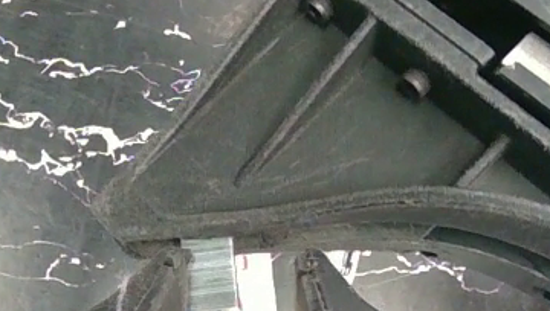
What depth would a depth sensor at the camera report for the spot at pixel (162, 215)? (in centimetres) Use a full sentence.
The camera sees the spot at pixel (162, 215) at a depth of 15.4 centimeters.
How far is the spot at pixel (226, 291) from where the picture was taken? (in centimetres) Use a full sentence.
In this image, the depth of the spot at pixel (226, 291) is roughly 15.4 centimeters.
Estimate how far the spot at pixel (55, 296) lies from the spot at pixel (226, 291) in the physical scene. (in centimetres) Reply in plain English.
Straight-line distance, the spot at pixel (226, 291) to the spot at pixel (55, 296): 23.5 centimeters.
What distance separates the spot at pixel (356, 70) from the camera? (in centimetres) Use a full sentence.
The spot at pixel (356, 70) sits 15.4 centimeters from the camera.
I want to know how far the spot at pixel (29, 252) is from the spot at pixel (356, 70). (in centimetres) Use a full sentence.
distance from the spot at pixel (29, 252) to the spot at pixel (356, 70) is roughly 26.7 centimeters
